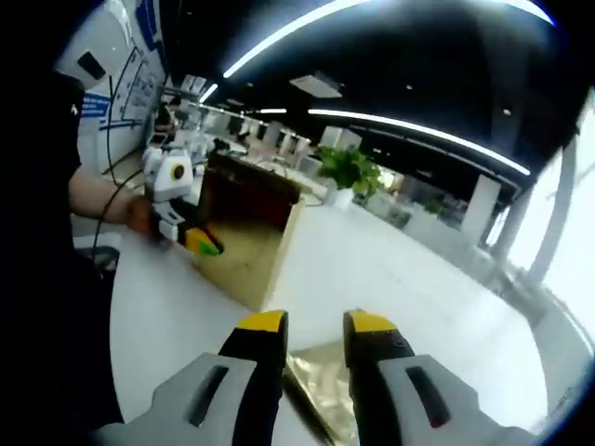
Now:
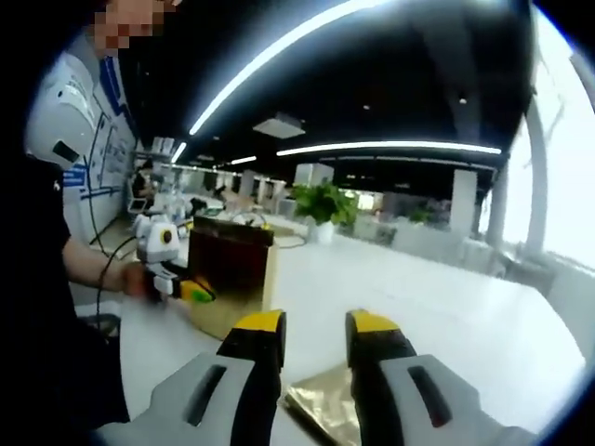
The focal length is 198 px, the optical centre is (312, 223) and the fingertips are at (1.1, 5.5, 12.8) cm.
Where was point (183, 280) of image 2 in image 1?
[190, 227]
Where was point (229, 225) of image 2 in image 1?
[251, 169]
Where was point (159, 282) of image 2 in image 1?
[164, 226]
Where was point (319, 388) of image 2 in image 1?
[316, 361]
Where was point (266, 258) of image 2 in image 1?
[288, 217]
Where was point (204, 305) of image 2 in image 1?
[211, 257]
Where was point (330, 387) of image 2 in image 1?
[327, 362]
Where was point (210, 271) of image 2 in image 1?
[222, 219]
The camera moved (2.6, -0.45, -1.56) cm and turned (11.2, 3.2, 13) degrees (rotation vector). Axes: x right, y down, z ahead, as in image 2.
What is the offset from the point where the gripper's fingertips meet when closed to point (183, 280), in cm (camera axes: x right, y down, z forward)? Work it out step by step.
In image 1: (190, 227)
Lens distortion: too large to triangulate
Depth ≈ 22.4 cm
Right of the camera ≈ -18.0 cm
Down from the camera ≈ 7.9 cm
Offset = (right, down, depth) - fingertips = (-18.0, 7.9, 22.4) - (1.1, 5.5, 12.8) = (-19.1, 2.4, 9.6) cm
Between the fingers? no
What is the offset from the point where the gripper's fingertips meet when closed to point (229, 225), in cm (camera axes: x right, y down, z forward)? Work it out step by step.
In image 1: (251, 169)
Lens distortion: too large to triangulate
Depth ≈ 21.9 cm
Right of the camera ≈ -9.8 cm
Down from the camera ≈ 0.3 cm
Offset = (right, down, depth) - fingertips = (-9.8, 0.3, 21.9) - (1.1, 5.5, 12.8) = (-10.9, -5.2, 9.1) cm
Between the fingers? no
